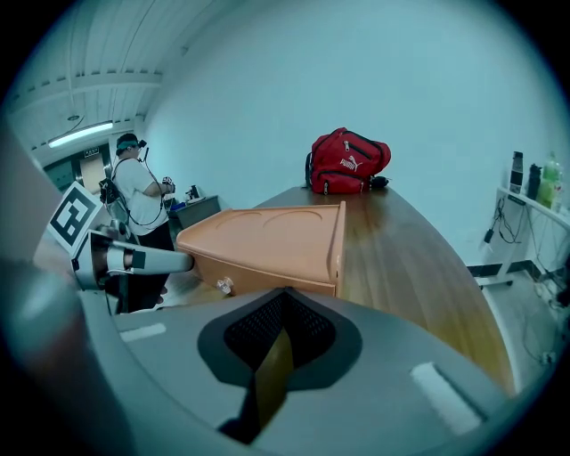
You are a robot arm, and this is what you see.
Operator: Check whether the box at column 268, row 241 lies at a greater depth than the point at column 279, row 207.
Robot: No.
Operator: Find the depth of the knob at column 223, row 286.
Robot: 139 millimetres.
Operator: Could you work out the distance between the box at column 268, row 241 and the knob at column 223, row 286?
Robot: 74 millimetres.
Operator: The point at column 346, row 270 is how far from the camera?
Robot: 176 millimetres.
Operator: As seen in the photo, which lies farther from the camera: the point at column 228, row 192 or the point at column 276, row 267?
Robot: The point at column 228, row 192.
Operator: How far is the point at column 209, row 164 from me, looking through this camera?
Robot: 1176 millimetres.
Operator: Where along the depth axis is the point at column 316, row 264, counting from the camera?
Robot: 109 millimetres.
